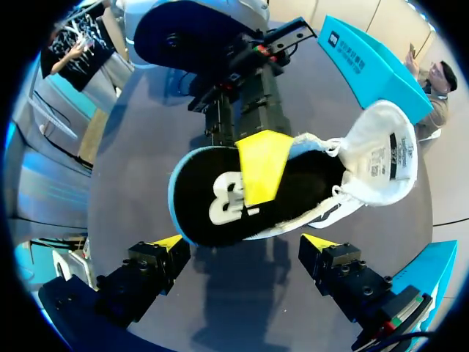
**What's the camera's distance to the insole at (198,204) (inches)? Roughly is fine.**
3

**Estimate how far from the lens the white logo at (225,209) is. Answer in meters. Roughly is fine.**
0.08

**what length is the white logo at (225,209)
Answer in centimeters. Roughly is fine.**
3

